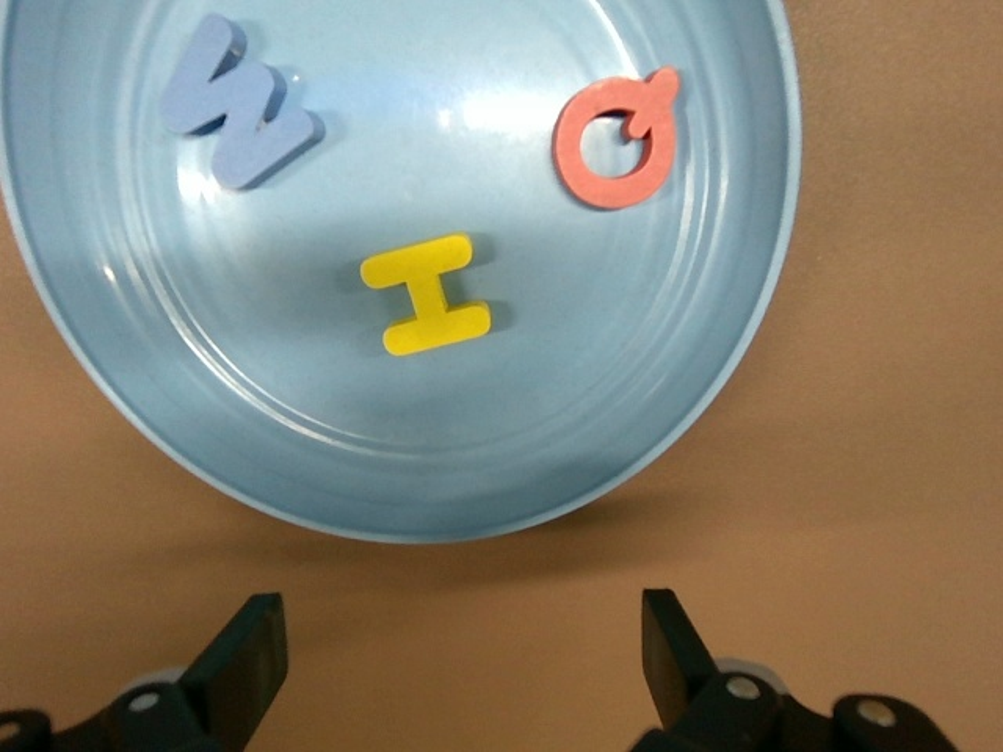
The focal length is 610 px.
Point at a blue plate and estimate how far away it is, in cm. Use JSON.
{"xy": [688, 394], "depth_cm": 16.7}
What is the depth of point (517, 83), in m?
0.161
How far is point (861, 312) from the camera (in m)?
0.182
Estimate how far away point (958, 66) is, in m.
0.161
